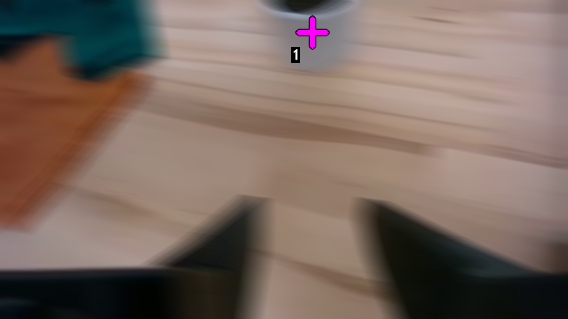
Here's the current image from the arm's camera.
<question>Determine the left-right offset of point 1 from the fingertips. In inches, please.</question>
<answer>I'd say 0.8 inches to the right.</answer>
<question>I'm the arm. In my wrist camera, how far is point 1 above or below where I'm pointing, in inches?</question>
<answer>Offset is 3.0 inches up.</answer>
